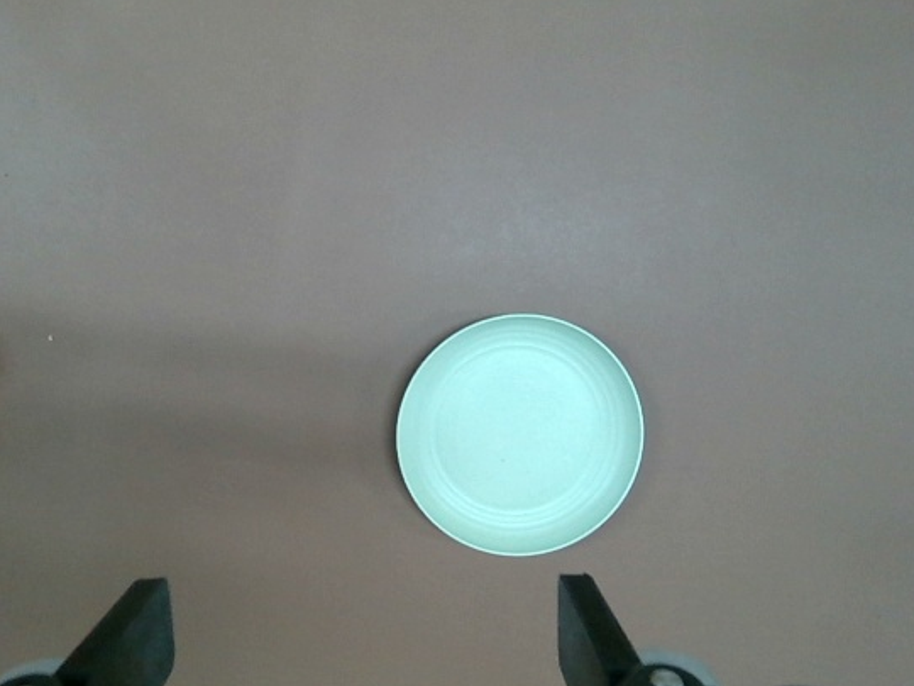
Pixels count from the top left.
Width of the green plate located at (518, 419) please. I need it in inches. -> About 8.8 inches
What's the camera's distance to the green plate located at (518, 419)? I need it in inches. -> About 24.0 inches
